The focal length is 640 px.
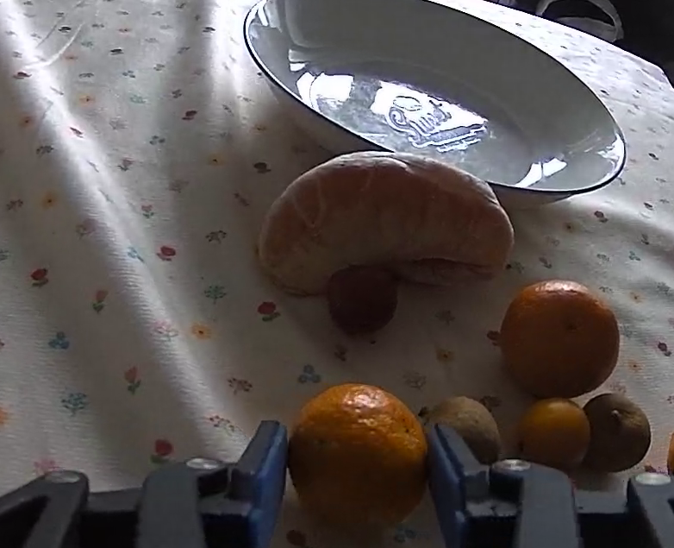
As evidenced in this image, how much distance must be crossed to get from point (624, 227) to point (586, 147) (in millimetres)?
49

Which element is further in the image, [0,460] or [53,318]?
[53,318]

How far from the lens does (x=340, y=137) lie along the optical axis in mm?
258

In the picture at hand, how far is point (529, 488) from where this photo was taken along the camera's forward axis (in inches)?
3.62

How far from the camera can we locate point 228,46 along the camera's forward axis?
355mm

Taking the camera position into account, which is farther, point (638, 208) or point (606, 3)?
point (606, 3)

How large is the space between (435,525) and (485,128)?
242 millimetres

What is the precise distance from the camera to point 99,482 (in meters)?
0.16

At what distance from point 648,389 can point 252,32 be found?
0.25 meters

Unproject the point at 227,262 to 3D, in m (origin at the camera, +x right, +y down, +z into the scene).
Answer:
(-0.040, -0.004, 0.235)

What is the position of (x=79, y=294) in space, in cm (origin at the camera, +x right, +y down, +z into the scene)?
(-8.6, 0.7, 20.3)

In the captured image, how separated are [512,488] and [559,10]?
1305 millimetres

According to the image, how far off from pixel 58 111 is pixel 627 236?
294mm

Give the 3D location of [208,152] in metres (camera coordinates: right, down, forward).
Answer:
(-0.057, -0.053, 0.274)

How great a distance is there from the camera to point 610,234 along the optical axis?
0.32m

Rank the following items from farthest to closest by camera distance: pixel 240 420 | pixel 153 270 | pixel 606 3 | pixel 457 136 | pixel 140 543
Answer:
pixel 606 3
pixel 457 136
pixel 153 270
pixel 240 420
pixel 140 543

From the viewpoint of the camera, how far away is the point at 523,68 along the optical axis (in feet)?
1.25

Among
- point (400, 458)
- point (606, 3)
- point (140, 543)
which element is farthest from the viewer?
point (606, 3)

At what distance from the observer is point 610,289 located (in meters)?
0.29

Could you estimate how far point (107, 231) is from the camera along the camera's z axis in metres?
0.22

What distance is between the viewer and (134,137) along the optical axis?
27.9 cm

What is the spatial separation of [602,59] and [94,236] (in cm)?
50.4

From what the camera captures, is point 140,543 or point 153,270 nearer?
point 140,543
